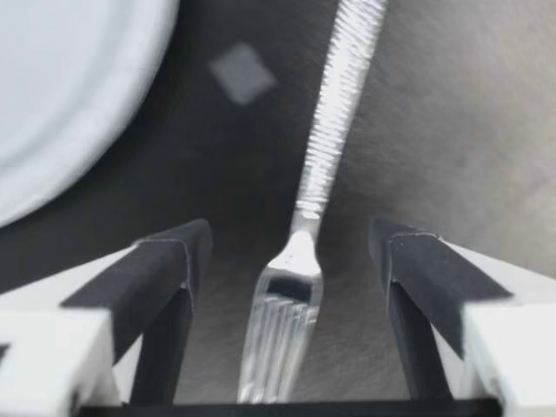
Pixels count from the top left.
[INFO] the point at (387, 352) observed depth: 248 mm.
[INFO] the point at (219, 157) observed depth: 244 mm.
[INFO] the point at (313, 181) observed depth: 242 mm.
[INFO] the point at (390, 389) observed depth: 250 mm.
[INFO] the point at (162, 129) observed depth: 244 mm.
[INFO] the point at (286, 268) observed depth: 247 mm.
